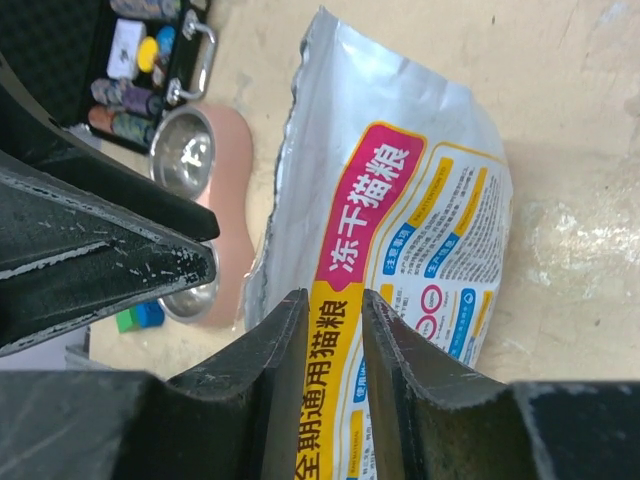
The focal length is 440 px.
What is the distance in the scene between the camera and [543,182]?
1.239 feet

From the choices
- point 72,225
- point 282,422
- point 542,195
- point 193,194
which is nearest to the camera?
point 282,422

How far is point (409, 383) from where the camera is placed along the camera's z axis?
7.1 cm

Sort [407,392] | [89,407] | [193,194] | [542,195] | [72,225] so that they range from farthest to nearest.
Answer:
1. [193,194]
2. [542,195]
3. [72,225]
4. [407,392]
5. [89,407]

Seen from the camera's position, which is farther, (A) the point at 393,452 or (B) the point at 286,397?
(B) the point at 286,397

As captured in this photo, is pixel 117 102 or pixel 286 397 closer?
pixel 286 397

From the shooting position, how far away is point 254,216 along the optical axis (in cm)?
57.6

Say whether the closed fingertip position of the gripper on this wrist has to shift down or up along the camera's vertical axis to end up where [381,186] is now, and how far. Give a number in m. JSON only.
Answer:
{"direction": "up", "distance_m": 0.053}

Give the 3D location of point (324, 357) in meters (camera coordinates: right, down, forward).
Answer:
(0.002, 0.059, 0.217)

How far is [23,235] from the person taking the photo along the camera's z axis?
0.14 metres

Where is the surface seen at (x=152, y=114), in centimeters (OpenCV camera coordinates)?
(-24.7, -18.6, 65.2)

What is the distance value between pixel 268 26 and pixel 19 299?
1.718 ft

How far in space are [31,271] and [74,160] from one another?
0.187ft

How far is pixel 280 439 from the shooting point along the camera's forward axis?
0.296 feet

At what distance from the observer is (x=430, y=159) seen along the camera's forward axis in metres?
0.21

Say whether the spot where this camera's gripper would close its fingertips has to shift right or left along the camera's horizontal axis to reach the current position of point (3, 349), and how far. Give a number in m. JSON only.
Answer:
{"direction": "left", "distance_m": 0.103}

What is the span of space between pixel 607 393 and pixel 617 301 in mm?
384

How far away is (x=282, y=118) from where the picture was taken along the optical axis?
0.56m

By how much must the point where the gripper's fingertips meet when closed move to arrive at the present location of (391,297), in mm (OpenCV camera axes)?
(37, 4, 96)

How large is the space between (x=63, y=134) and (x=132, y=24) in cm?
63.3

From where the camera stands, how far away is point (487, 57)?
1.345 feet

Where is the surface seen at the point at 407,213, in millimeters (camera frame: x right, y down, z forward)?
(46, -14, 224)

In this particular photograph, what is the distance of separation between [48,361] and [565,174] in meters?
0.89

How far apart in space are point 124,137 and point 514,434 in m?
0.74

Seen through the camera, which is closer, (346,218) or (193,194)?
(346,218)

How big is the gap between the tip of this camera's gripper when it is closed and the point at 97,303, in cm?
8.1

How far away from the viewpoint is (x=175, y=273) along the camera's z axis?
0.511 feet
